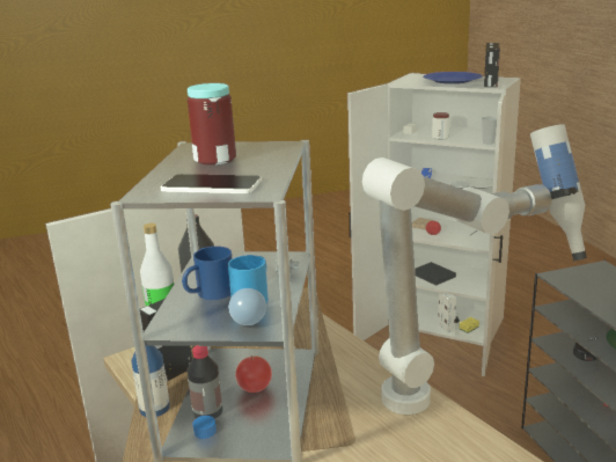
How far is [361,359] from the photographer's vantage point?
1.56 metres

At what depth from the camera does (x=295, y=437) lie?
120.7 cm

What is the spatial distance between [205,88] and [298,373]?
667mm

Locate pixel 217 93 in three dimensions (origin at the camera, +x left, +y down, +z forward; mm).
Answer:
(165, -250, 1207)

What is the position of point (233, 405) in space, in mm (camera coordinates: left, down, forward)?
(157, 368, 1400)

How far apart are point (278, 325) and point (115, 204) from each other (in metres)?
0.35

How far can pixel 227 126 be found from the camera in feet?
4.06

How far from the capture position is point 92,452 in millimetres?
2571

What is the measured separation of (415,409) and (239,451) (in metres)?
0.36

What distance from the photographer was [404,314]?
1.28 m

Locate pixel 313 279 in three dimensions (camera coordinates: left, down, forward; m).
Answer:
(-0.012, 0.111, 1.506)

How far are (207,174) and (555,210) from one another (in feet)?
2.54

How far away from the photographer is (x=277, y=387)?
1.45 m

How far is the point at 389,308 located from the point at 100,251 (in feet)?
3.02

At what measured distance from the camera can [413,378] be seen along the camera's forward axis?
1330 mm

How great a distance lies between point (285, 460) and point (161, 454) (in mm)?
235

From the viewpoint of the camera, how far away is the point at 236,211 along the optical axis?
2.05m

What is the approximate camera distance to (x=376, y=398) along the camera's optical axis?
1.41 m
